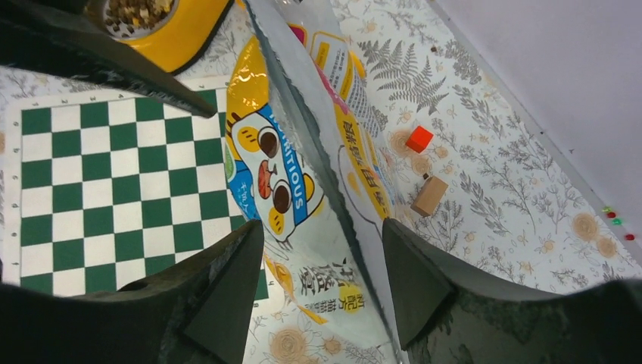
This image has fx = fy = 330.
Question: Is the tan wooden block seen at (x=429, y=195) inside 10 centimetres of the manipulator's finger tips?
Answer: Nope

